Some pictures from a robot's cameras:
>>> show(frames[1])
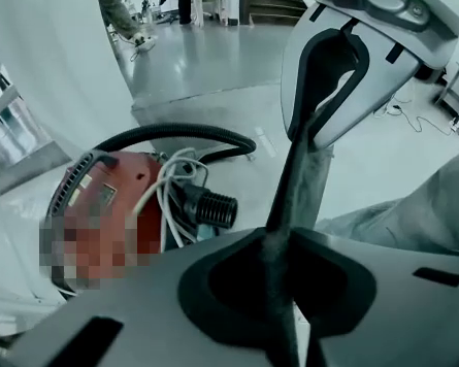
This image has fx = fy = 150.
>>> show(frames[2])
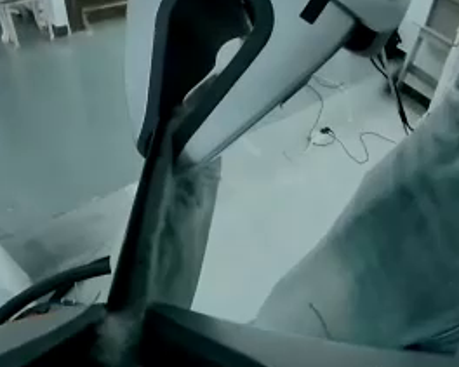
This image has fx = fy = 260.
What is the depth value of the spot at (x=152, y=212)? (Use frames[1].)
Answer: 209 mm
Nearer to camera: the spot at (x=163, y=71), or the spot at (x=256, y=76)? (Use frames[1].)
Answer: the spot at (x=256, y=76)
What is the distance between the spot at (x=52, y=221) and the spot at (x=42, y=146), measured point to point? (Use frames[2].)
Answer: 396 mm
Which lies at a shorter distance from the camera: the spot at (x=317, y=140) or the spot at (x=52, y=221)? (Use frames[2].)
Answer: the spot at (x=52, y=221)
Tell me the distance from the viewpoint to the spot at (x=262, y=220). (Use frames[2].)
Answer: 1308 mm
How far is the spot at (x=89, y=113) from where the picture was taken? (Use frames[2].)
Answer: 1085 mm
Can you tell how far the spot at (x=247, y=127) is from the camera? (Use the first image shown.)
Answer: 737 mm
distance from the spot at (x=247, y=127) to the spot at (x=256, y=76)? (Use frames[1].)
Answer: 250 mm
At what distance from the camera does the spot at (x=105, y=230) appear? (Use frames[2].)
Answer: 913 mm
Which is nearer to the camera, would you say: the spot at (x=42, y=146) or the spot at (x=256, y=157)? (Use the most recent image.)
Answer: the spot at (x=42, y=146)
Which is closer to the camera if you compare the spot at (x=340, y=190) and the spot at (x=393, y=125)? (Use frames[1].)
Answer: the spot at (x=340, y=190)
